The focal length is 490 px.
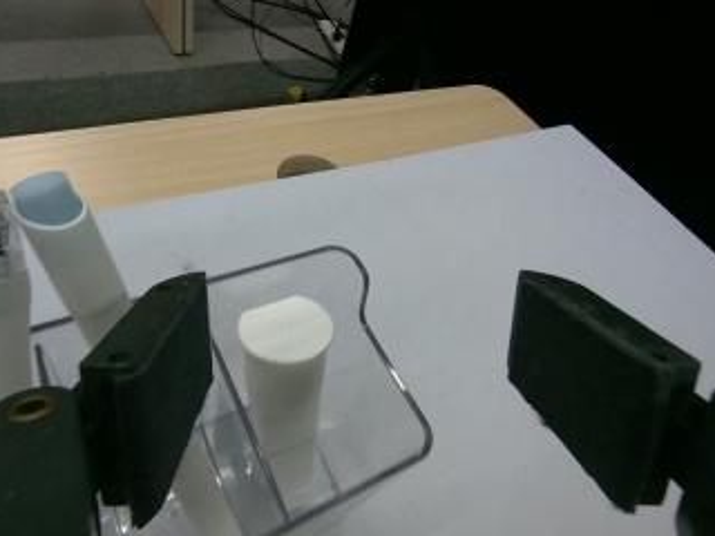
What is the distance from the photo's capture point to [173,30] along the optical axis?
1.466 meters

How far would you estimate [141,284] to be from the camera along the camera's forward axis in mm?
232

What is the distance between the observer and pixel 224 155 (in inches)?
13.17

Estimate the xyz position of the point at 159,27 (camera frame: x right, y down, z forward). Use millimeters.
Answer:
(-659, -802, 1565)

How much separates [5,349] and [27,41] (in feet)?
5.590

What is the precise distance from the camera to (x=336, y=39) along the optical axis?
67.23 inches

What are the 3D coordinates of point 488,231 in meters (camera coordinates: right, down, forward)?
(0.085, -0.024, 0.324)

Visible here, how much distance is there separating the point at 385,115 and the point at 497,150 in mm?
98

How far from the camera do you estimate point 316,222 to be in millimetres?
289

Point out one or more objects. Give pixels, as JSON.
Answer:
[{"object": "white flat-topped tube", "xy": [287, 345]}, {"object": "holder", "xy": [374, 336]}]

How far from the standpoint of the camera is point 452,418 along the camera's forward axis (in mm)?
233

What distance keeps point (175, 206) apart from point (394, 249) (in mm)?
129

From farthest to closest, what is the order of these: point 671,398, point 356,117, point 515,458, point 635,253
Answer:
point 356,117 → point 635,253 → point 515,458 → point 671,398

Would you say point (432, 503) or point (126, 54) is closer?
point (432, 503)

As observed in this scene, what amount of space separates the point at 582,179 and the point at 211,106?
1.235 metres

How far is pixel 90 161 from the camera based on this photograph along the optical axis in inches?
11.75

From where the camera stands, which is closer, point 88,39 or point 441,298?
point 441,298

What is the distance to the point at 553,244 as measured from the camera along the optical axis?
0.332m
